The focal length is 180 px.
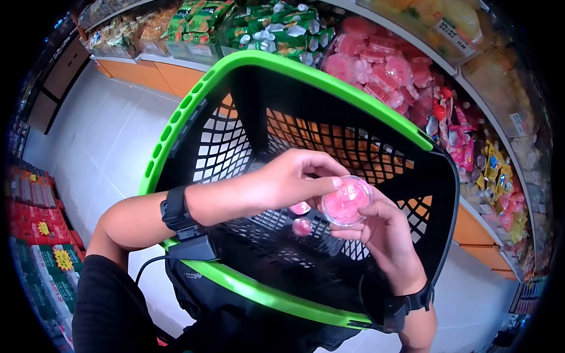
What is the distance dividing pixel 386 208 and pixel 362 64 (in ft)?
1.05

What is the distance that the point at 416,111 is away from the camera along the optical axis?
0.33 m

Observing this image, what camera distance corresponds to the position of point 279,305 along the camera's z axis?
0.21 metres

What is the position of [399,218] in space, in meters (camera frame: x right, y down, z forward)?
(0.136, 0.048, 0.179)

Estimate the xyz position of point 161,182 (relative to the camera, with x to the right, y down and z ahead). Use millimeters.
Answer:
(-208, 9, 267)

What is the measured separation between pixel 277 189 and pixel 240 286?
0.477ft

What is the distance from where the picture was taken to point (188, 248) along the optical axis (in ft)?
0.61

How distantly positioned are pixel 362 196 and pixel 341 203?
0.102 feet

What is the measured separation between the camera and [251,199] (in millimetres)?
187

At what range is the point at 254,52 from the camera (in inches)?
10.78

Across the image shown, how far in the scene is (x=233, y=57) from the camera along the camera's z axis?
0.28 meters

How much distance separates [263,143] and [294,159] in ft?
1.31

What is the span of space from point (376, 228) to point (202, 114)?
0.35 meters

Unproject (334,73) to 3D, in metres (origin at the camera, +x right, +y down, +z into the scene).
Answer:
(0.106, -0.212, 0.322)

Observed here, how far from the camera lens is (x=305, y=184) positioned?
19.8cm

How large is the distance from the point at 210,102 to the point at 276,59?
0.15 m

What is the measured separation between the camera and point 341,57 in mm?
300

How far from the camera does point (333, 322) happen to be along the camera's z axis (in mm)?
202
